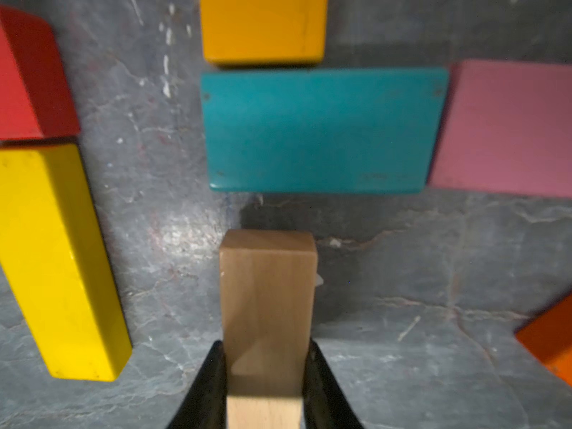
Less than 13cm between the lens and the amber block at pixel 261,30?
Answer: Yes
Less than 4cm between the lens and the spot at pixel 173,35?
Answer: No
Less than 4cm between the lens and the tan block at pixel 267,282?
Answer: No
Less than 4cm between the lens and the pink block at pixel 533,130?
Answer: No
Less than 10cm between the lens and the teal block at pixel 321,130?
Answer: Yes
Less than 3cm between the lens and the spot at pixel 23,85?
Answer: No
